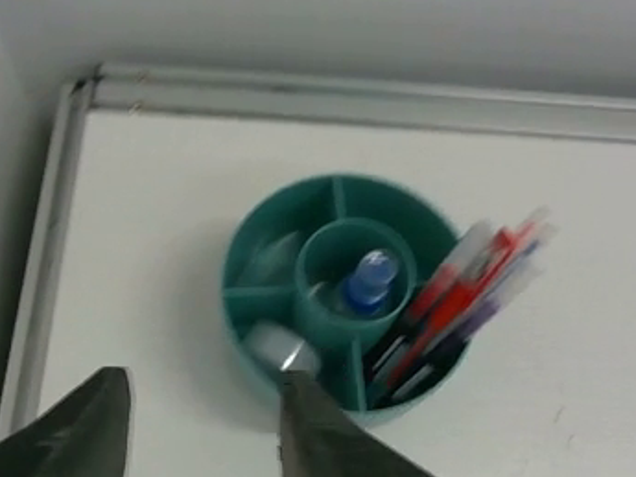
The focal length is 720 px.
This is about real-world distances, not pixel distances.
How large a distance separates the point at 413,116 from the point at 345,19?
94mm

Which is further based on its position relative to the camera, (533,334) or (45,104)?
(45,104)

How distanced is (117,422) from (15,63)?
0.579 meters

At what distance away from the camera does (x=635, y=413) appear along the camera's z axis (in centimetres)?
49.8

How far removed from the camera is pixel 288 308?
42.0 centimetres

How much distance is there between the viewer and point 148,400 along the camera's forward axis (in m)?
0.468

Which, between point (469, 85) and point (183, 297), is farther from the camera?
point (469, 85)

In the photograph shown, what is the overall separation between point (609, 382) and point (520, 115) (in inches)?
8.97

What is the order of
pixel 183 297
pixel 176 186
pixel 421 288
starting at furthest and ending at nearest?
pixel 176 186 > pixel 183 297 > pixel 421 288

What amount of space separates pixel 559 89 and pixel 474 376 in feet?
0.922

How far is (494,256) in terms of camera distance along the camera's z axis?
390 millimetres

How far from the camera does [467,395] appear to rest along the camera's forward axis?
0.492 meters

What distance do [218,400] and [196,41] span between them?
30.2cm

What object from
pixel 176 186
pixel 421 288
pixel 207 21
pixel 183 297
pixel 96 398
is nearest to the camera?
pixel 96 398

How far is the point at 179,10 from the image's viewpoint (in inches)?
22.53

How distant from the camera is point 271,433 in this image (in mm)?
467

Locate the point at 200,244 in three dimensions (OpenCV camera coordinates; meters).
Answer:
(-0.086, 0.004, 0.521)

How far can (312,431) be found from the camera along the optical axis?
102 millimetres

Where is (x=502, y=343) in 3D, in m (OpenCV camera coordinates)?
(0.126, 0.073, 0.510)

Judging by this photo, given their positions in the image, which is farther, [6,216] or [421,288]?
[6,216]

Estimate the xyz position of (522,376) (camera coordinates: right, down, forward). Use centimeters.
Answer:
(13.8, 9.5, 50.2)

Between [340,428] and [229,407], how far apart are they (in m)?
0.381

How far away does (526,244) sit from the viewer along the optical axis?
391 millimetres
